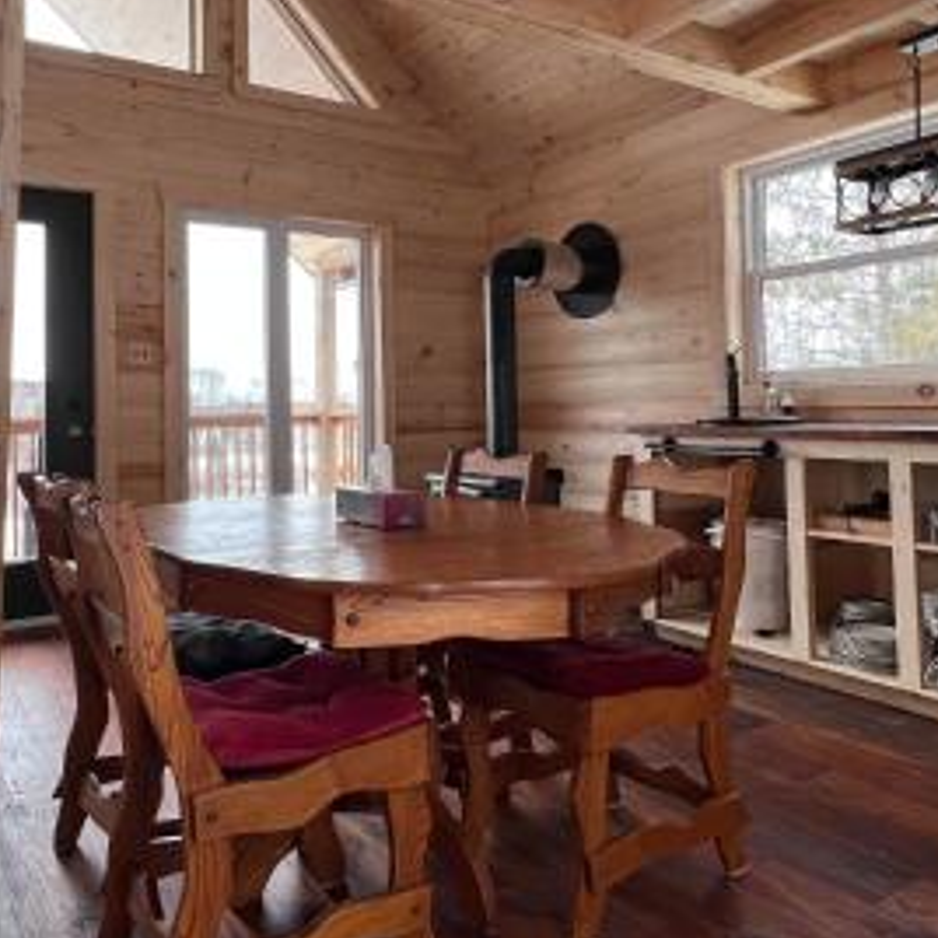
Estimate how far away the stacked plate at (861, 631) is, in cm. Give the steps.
Edge pixels: (863, 597), (863, 670)
Real size ≈ 25.5 cm
Apparent size = 670 − 597 = 73 px
Focal length ≈ 900 px
Distance = focal length × real size ÷ apparent size = 900 × 25.5 ÷ 73 = 314.4 cm
